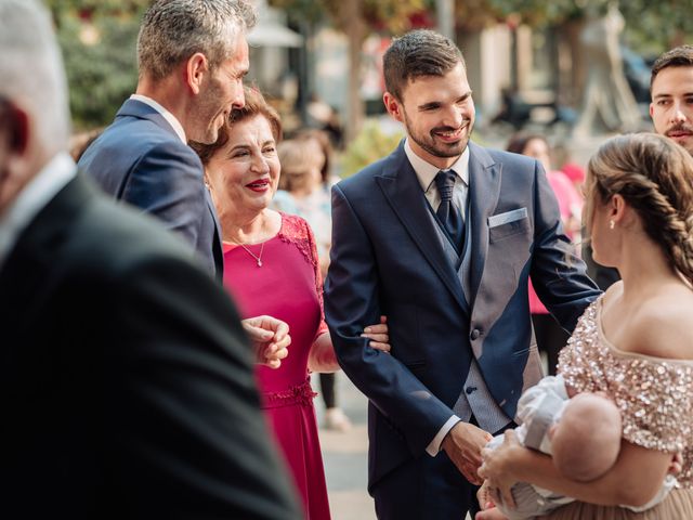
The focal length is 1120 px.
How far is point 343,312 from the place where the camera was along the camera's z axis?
3.64m

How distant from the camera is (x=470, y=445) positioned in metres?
3.41

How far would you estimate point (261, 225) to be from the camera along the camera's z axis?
13.7ft

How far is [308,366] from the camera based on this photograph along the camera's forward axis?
4160 mm

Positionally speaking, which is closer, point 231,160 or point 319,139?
point 231,160

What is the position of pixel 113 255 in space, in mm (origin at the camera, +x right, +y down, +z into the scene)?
(-293, -6, 1405)

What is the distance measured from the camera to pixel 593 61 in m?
20.2

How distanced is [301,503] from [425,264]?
951mm

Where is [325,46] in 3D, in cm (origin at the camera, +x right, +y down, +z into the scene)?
(-83, -840, 4391)

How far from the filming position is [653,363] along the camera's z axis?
254 cm

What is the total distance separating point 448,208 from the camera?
3.72 metres

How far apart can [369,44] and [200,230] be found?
36.7 m

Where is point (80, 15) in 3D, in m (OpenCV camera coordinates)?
(-6.02, -5.53, 25.31)

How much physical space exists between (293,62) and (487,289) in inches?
1593

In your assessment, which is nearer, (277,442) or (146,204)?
(146,204)

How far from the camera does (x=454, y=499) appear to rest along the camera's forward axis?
11.9 ft

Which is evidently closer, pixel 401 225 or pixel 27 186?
pixel 27 186

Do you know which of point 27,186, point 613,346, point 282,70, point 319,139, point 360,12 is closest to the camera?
point 27,186

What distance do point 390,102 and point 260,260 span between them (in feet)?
2.42

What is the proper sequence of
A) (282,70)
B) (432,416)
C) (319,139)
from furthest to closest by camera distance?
1. (282,70)
2. (319,139)
3. (432,416)

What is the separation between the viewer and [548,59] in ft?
174

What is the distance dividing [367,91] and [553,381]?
38.1 metres

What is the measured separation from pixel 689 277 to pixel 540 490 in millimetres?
639
